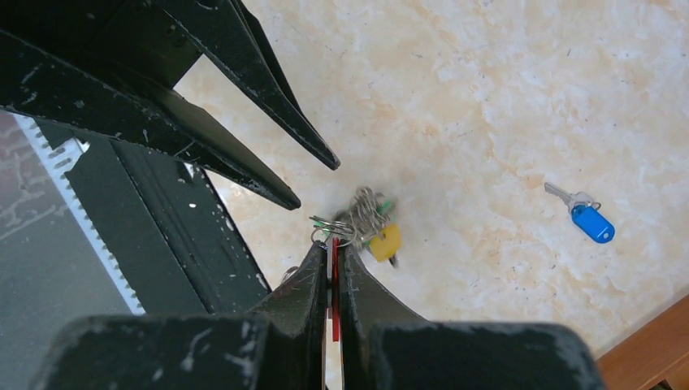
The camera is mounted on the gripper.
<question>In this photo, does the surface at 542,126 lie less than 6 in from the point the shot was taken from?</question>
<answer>no</answer>
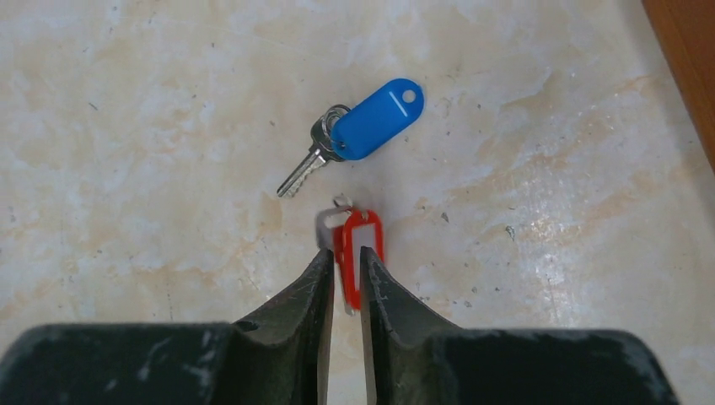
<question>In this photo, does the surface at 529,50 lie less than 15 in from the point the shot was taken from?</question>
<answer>yes</answer>
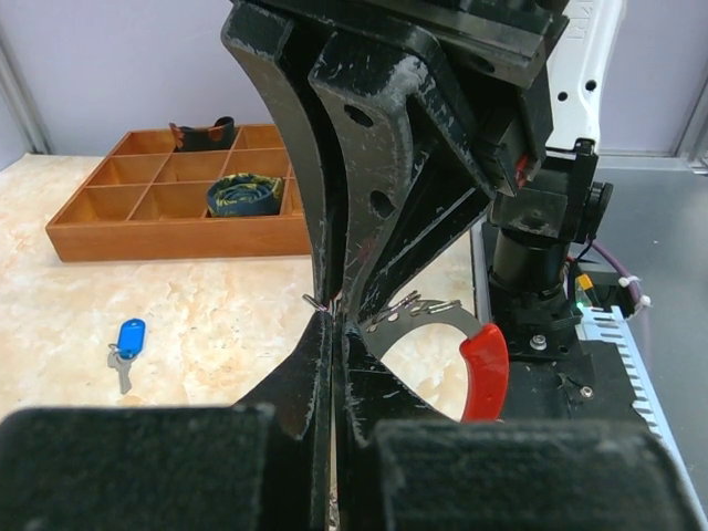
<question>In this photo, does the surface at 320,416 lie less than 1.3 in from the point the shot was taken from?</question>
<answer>no</answer>
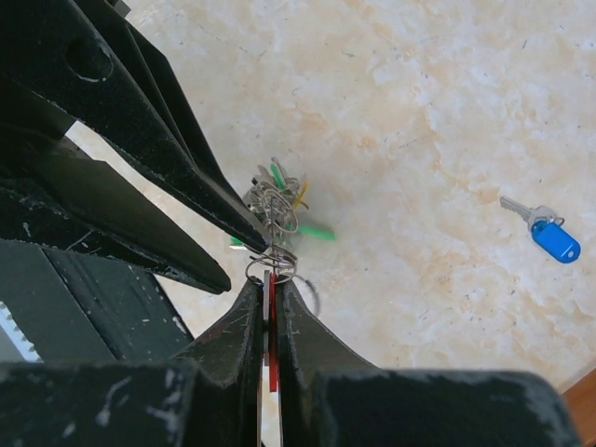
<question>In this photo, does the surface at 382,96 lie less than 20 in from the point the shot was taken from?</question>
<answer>yes</answer>
